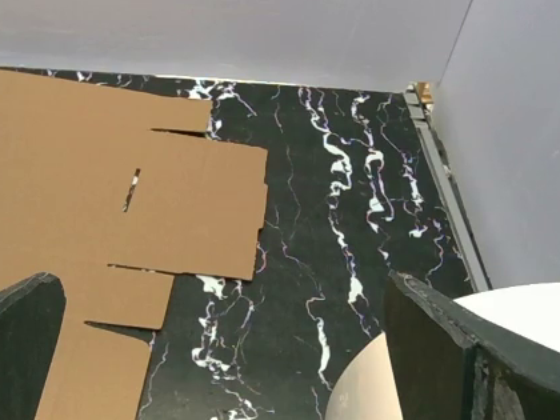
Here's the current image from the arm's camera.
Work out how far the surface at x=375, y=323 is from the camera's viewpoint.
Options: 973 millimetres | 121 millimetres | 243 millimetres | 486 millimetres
486 millimetres
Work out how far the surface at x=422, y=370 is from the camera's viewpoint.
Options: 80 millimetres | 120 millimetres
120 millimetres
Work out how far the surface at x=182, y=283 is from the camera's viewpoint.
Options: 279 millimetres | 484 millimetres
484 millimetres
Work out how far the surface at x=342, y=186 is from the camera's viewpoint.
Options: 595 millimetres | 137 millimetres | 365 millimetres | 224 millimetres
595 millimetres
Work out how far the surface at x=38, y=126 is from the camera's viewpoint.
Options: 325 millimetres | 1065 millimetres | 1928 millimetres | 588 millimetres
588 millimetres
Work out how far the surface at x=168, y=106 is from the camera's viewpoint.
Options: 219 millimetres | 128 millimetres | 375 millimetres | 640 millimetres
640 millimetres
